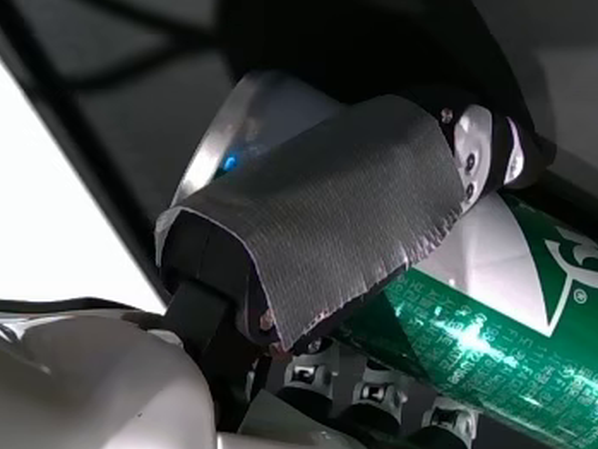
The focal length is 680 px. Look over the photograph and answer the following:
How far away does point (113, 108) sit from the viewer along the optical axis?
0.200 meters

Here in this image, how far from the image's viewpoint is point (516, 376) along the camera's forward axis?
140mm

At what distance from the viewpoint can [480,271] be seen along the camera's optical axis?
13.7cm

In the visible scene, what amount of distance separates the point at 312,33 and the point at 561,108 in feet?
0.207

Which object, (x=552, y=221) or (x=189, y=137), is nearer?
(x=552, y=221)

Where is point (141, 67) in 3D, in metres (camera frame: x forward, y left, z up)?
(0.189, 0.043, 0.043)

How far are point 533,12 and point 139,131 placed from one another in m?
0.115

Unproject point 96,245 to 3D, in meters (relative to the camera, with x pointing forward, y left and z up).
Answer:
(0.238, 0.069, -0.007)

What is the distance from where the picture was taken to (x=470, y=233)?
13.9 cm

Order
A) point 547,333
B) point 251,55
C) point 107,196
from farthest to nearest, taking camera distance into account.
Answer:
1. point 107,196
2. point 251,55
3. point 547,333

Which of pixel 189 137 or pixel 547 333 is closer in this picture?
pixel 547 333

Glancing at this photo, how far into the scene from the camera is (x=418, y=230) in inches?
4.38

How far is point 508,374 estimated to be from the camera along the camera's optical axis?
0.140 metres

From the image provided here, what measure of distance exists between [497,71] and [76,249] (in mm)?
157

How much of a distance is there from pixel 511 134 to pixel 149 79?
0.102 meters

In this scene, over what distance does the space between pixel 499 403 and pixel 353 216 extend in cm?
6.7

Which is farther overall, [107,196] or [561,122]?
[107,196]

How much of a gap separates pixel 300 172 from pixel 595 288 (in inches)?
2.95

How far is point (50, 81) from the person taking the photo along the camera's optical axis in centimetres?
20.2

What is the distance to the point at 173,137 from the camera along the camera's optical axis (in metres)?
0.200

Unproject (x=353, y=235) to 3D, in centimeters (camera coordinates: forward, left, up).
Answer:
(10.4, -0.9, -0.2)

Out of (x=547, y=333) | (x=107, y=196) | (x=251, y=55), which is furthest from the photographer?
(x=107, y=196)

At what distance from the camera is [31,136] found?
0.713 ft
